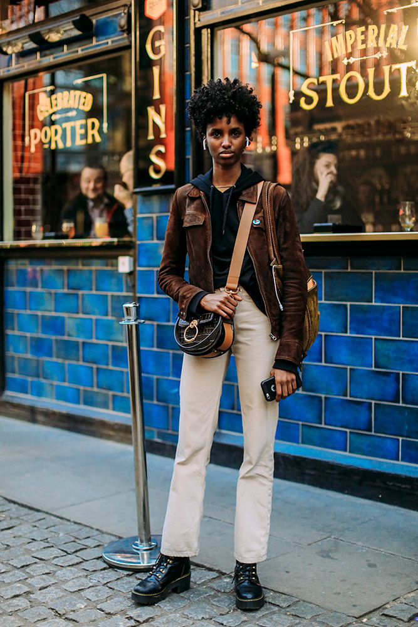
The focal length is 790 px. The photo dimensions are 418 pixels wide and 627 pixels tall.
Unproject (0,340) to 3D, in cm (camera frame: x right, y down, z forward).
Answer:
(-207, 26, 780)

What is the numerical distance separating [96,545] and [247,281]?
1.76 metres

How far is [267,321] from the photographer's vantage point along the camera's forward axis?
349cm

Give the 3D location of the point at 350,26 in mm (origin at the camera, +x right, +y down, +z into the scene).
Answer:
(937, -1905, 5223)

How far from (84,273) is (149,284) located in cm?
97

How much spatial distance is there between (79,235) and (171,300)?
1.61 metres

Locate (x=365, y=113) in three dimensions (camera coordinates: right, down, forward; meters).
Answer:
(1.04, -1.33, 5.24)

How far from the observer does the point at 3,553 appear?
4.11 meters

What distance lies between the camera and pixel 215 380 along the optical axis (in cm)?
352

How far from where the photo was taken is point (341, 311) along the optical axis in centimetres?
516

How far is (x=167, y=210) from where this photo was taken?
6.09 meters

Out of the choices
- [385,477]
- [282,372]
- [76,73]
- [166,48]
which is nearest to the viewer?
[282,372]

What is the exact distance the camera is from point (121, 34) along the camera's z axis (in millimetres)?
6500

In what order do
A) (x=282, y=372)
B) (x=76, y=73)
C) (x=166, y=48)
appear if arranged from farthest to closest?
(x=76, y=73) → (x=166, y=48) → (x=282, y=372)

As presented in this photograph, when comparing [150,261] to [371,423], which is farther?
[150,261]

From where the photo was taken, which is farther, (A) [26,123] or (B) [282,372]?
(A) [26,123]

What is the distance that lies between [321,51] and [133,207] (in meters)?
1.92

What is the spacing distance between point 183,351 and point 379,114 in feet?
8.52

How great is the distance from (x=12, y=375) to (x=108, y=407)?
1494 mm

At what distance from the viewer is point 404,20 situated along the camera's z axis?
4914 millimetres

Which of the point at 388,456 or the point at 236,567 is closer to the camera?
the point at 236,567

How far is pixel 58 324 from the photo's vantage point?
7.25 metres

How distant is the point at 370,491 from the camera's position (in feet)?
16.2
